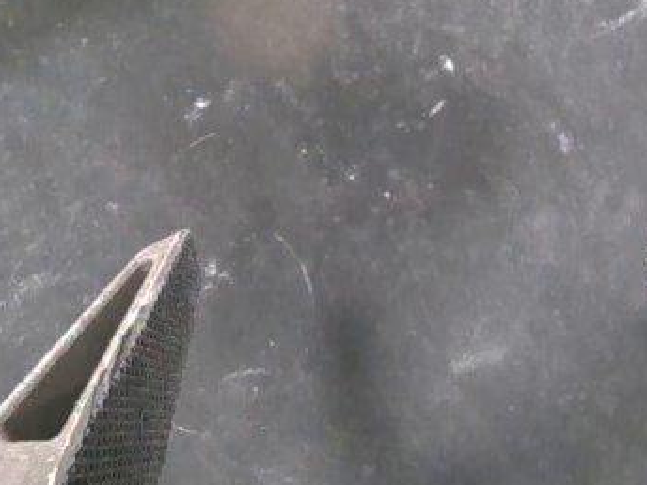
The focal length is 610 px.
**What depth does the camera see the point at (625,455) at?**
7.8 in

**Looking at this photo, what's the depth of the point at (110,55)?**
8.2 in

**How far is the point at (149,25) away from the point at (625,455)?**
8.6 in

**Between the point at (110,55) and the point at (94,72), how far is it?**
0.3 in

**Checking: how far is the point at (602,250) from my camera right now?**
8.1 in

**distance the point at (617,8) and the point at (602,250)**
3.5 in

